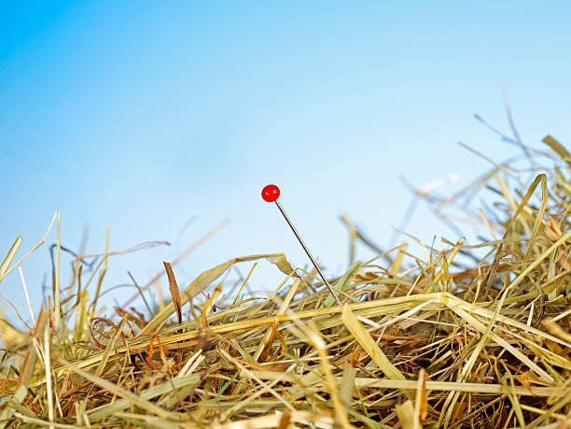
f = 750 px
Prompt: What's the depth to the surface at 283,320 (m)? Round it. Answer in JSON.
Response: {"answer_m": 0.15}

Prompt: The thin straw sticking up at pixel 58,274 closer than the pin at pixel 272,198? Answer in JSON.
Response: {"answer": false}

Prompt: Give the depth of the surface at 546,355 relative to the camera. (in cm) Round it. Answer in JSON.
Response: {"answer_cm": 15}

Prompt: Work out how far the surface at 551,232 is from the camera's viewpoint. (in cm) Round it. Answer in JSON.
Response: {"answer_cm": 19}

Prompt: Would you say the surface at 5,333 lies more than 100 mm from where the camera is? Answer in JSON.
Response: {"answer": true}

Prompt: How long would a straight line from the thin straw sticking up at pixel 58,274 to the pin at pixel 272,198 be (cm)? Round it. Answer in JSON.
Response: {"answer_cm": 6}

